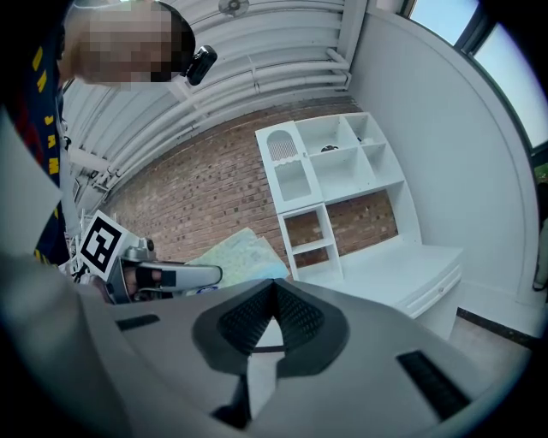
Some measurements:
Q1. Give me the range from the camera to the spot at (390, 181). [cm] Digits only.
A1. 73

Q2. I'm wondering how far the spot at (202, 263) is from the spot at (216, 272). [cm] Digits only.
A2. 3

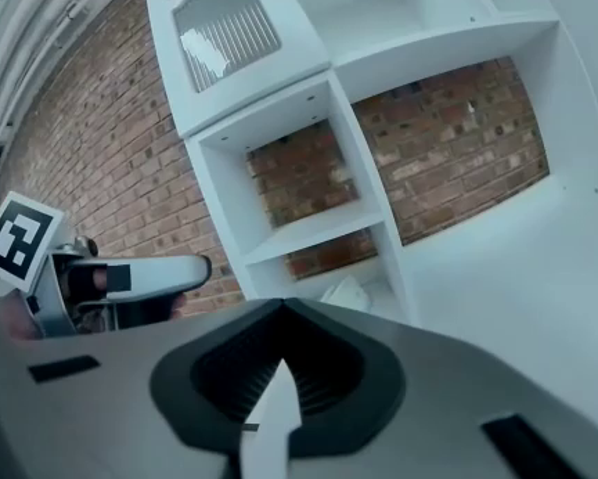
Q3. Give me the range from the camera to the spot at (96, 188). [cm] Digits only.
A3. 74

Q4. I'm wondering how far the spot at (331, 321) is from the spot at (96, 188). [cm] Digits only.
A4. 122

